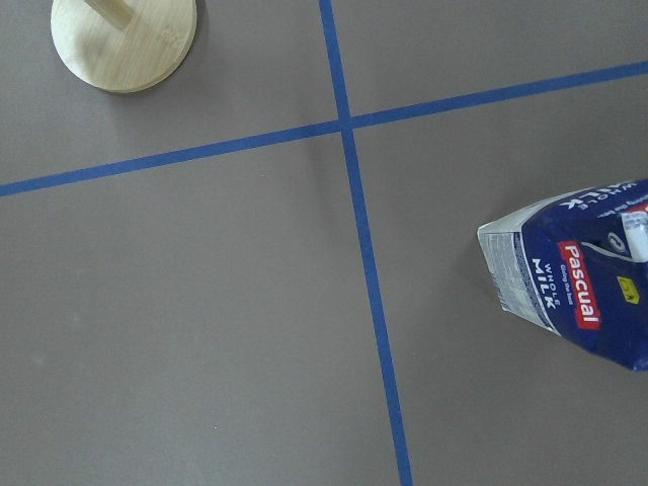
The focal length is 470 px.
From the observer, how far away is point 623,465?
1.223 ft

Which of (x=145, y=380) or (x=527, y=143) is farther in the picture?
(x=145, y=380)

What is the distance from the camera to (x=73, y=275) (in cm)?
41.0

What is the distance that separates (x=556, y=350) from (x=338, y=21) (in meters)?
0.32

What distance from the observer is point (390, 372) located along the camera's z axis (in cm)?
38.8

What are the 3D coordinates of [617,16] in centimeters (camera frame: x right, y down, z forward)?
(23.3, -18.3, 37.2)

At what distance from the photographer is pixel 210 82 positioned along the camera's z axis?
0.40 metres

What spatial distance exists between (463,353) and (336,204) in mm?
160

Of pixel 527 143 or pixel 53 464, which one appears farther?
pixel 53 464

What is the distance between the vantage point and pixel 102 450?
1.340ft

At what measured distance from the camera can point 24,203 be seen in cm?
41.4

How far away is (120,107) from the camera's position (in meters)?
0.41

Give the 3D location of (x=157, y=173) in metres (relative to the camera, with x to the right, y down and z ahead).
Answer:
(-0.143, -0.062, 0.404)

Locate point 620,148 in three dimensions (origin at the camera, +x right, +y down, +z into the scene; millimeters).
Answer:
(235, -77, 372)

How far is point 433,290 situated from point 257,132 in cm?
19.7

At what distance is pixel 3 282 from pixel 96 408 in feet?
0.46

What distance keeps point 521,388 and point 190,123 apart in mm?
351

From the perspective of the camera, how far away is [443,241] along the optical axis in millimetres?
384

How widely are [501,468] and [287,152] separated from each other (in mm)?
313

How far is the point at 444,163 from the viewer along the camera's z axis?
1.260ft

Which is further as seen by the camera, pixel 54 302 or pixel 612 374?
pixel 54 302
